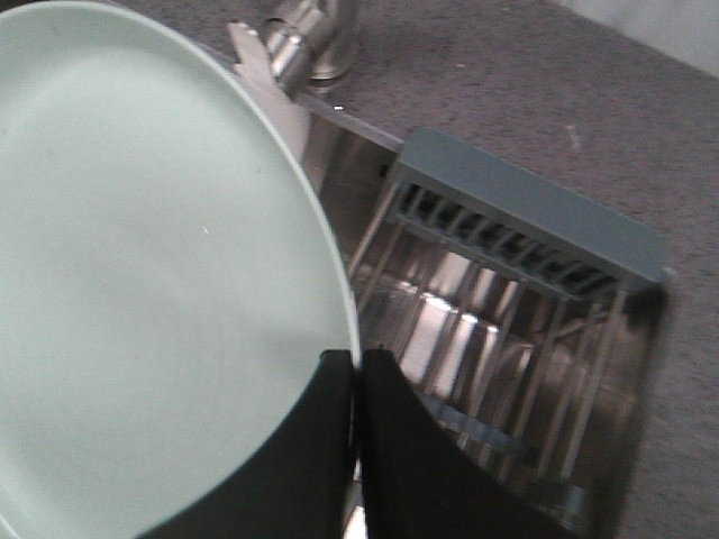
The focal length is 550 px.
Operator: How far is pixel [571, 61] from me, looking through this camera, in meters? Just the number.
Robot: 0.426
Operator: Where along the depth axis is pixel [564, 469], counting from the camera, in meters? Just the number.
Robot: 0.340
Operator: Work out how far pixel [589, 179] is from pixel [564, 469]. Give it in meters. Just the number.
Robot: 0.193
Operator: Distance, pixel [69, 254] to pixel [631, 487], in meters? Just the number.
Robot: 0.313
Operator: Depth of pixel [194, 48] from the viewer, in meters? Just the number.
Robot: 0.142
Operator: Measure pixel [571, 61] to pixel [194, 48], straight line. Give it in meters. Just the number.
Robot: 0.361
